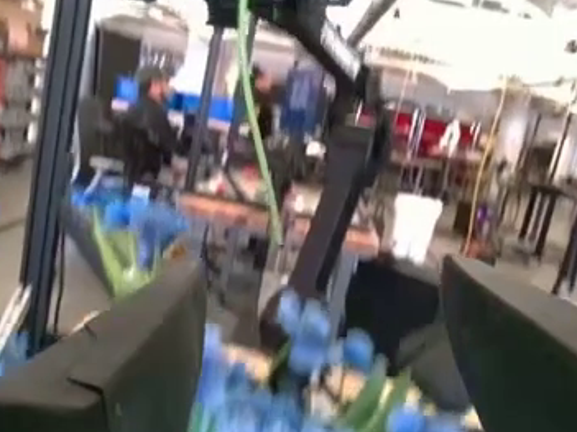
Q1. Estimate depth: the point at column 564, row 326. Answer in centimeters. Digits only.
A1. 7.5

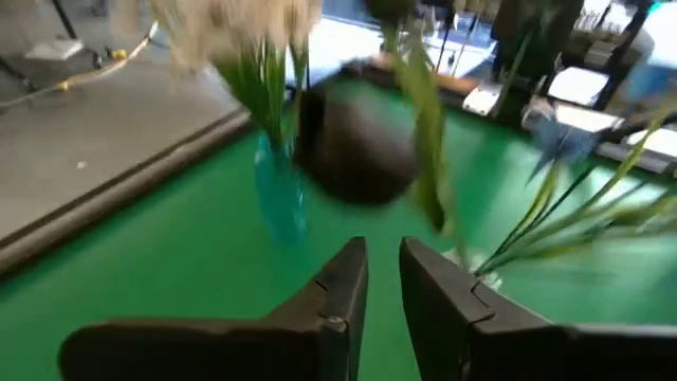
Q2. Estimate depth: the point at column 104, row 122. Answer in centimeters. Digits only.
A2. 226.4

